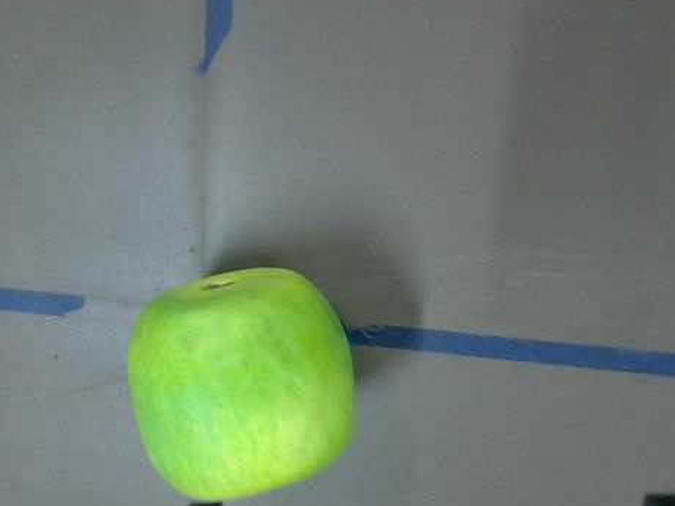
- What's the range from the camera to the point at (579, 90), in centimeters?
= 24.6
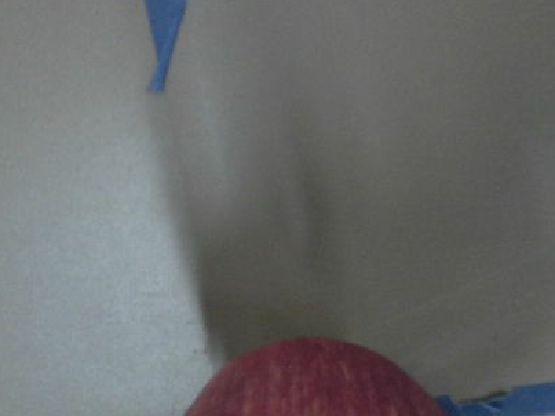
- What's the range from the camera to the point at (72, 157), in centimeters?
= 16.3
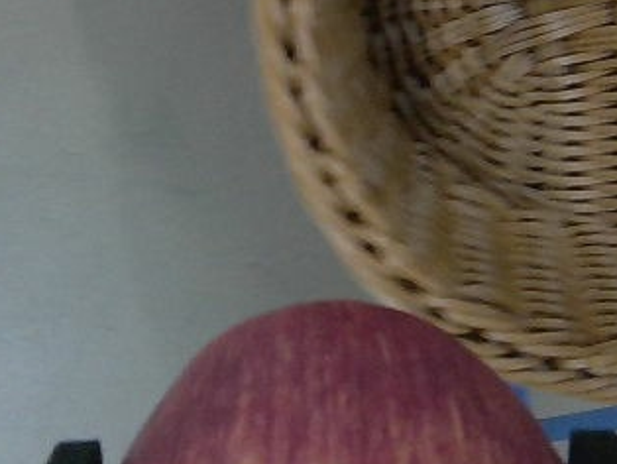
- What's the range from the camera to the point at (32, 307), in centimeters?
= 33.0
